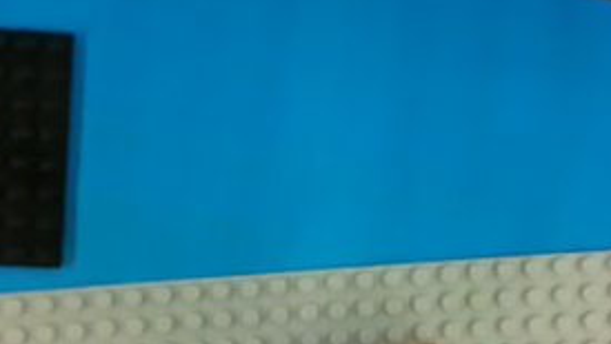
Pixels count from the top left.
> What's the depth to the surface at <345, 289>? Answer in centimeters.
Close to 28.6 centimeters.
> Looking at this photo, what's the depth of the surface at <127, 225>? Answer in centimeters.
Its depth is about 28.2 centimeters.
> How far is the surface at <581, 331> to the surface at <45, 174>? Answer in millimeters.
My estimate is 158 millimeters.
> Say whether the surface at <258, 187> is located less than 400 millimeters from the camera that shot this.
yep
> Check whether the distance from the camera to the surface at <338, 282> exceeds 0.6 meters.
nope
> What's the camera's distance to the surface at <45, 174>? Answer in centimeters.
27.7 centimeters or so.
